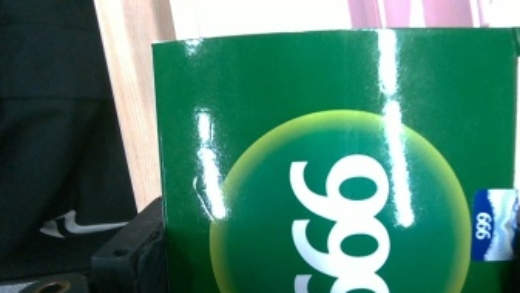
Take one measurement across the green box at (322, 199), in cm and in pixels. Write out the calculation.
Physical size ~ 7.5 cm
Edges: (164, 199), (514, 199)
Size in pixels = 514 - 164 = 350 px
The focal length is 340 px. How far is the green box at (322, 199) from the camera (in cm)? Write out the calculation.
Depth = focal length * physical size / size in pixels = 340 * 7.5 / 350 = 7.3 cm
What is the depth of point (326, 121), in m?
0.068
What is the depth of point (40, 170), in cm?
28.5
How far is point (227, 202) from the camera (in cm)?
7.1
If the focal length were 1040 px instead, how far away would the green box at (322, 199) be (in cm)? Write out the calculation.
Depth = focal length * physical size / size in pixels = 1040 * 7.5 / 350 = 22.3 cm
